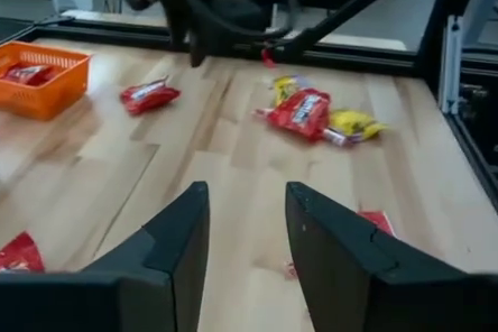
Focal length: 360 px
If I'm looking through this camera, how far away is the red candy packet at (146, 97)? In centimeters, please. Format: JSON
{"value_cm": 50.5}
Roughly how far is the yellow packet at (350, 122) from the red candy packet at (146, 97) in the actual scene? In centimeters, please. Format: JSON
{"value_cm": 27.3}
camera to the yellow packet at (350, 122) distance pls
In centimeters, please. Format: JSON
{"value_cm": 46.0}
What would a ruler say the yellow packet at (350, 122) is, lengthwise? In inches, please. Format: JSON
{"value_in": 2.3}
